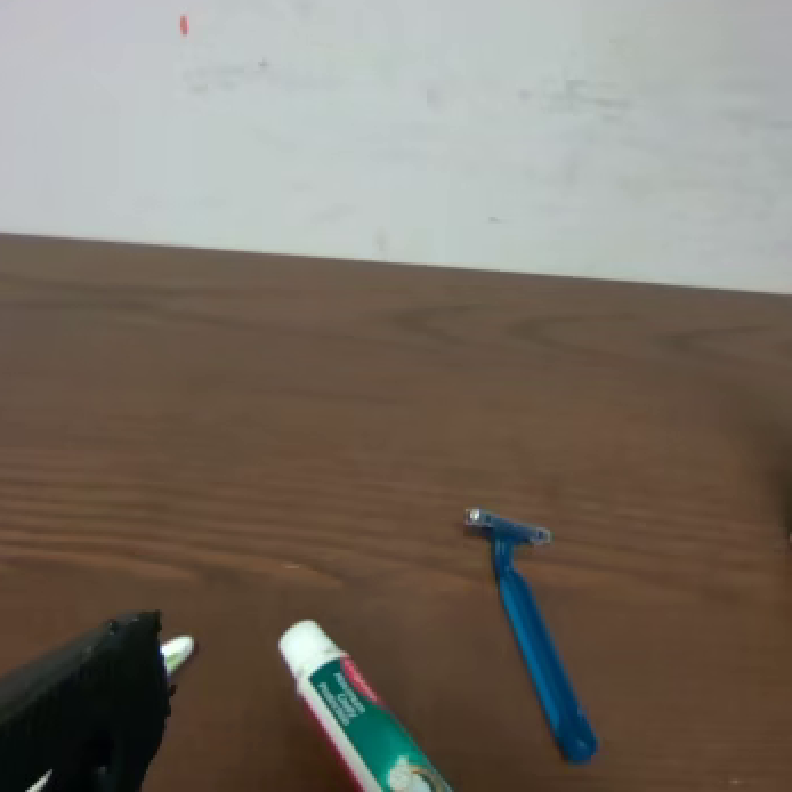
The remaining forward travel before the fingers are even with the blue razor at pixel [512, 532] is 213 millimetres.
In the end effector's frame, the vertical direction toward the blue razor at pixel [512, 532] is down.
